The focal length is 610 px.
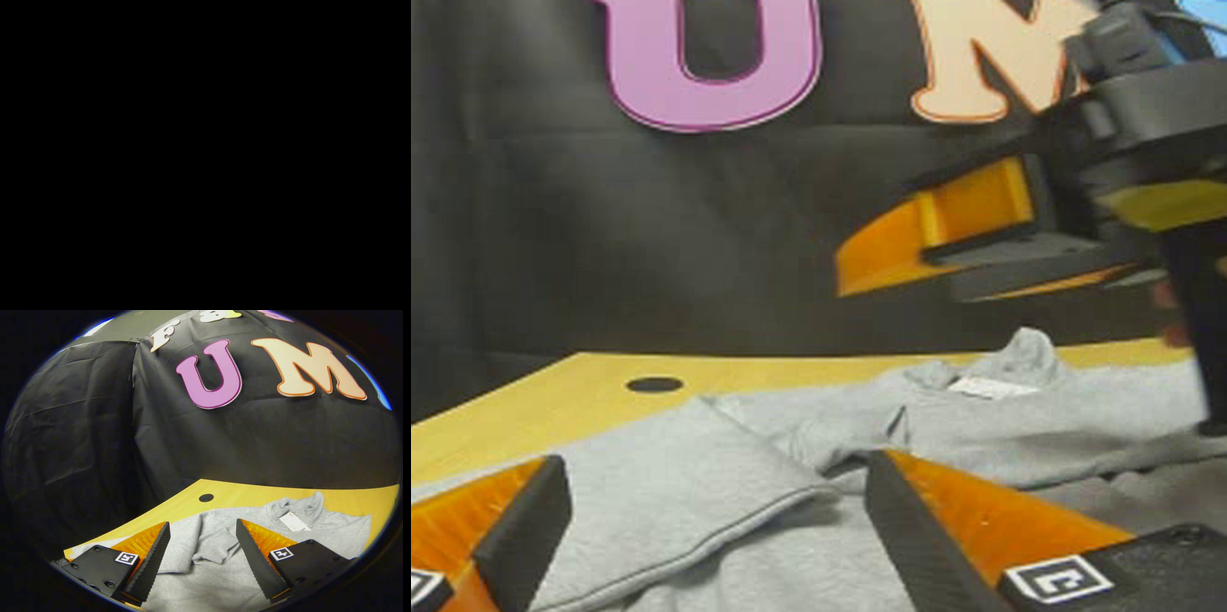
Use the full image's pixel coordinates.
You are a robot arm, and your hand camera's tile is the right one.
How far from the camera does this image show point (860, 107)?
0.693 m

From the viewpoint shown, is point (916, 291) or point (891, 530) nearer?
point (891, 530)

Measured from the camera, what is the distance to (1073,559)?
0.288 feet

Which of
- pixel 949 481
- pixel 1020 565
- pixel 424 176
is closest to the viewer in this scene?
pixel 1020 565

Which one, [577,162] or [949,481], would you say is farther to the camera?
[577,162]

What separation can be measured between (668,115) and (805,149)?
177 mm

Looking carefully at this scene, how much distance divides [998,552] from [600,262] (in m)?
0.690

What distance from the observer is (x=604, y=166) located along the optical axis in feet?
2.278

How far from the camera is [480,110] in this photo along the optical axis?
0.649 meters

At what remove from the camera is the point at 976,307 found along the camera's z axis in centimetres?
71.1

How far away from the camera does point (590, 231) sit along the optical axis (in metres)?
0.702

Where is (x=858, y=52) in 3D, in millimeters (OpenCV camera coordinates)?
(59, -359, 685)

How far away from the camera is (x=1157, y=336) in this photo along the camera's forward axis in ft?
2.176

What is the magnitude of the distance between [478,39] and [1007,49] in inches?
28.15

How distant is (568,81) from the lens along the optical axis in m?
0.665

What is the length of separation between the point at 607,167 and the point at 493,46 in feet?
0.868

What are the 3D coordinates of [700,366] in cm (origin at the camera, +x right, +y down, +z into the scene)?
(-14.0, 8.3, 69.2)
